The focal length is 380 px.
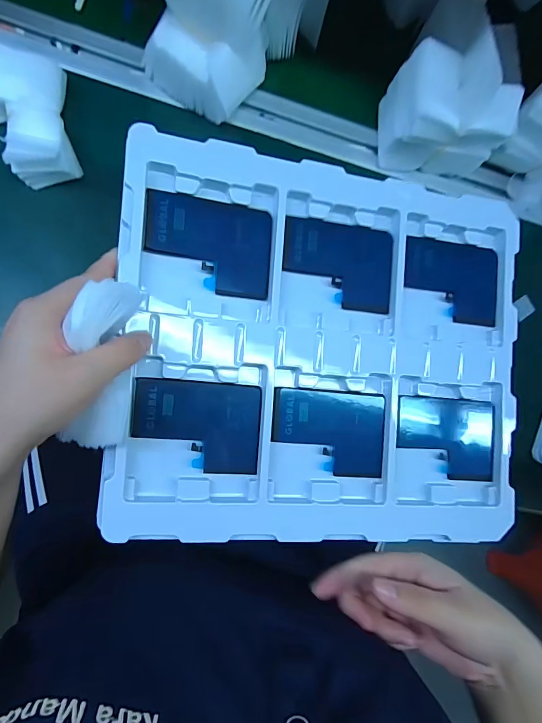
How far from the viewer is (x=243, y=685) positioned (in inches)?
7.41

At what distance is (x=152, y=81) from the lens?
0.347 meters

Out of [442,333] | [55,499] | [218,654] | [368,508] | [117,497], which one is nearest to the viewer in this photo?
[218,654]

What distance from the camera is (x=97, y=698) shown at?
0.157m

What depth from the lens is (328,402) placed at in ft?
0.985

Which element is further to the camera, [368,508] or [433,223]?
[433,223]

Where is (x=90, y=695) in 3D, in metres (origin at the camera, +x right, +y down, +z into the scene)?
(-0.080, 0.148, 0.157)

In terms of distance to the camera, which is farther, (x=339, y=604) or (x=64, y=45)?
(x=64, y=45)

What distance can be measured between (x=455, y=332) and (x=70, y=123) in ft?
1.188

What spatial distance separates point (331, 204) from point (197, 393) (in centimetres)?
17.5

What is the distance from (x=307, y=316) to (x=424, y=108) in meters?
0.204

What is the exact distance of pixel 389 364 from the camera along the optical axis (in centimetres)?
30.7

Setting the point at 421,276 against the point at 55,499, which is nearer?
the point at 421,276

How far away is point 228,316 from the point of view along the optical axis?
282 mm

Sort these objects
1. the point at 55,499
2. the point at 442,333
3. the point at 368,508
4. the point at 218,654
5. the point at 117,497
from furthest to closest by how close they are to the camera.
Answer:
the point at 55,499
the point at 442,333
the point at 368,508
the point at 117,497
the point at 218,654

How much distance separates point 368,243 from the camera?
32.1cm

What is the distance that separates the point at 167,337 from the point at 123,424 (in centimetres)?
6.6

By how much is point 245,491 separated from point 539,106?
419mm

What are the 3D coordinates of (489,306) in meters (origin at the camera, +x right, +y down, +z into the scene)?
(0.183, -0.046, 0.342)

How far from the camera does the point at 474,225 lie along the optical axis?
0.341 m

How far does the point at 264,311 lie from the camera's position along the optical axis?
0.951ft

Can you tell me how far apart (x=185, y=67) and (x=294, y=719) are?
43.9 cm

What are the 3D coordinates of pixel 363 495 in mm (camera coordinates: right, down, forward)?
(72, 106, 301)
